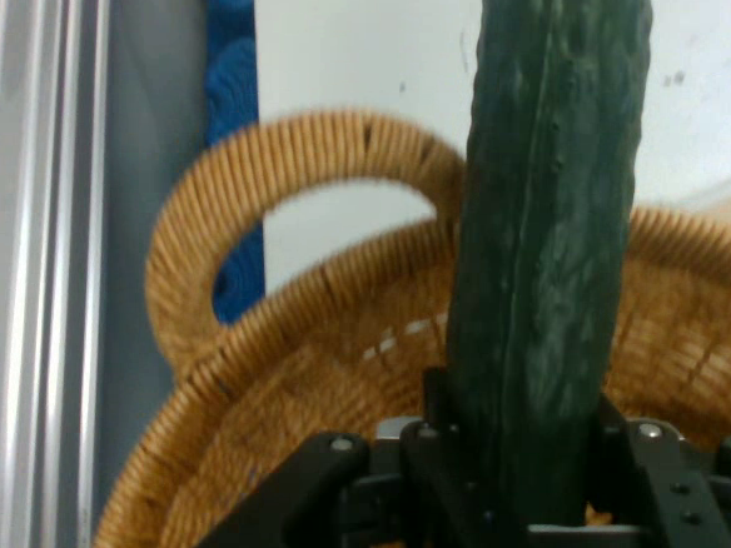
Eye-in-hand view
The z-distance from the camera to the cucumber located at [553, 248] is 5 in.
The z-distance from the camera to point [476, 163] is 6 in.
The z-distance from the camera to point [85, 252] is 17 in.
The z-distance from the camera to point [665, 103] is 13 in.
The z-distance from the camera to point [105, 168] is 18 in.
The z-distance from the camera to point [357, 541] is 5 in.
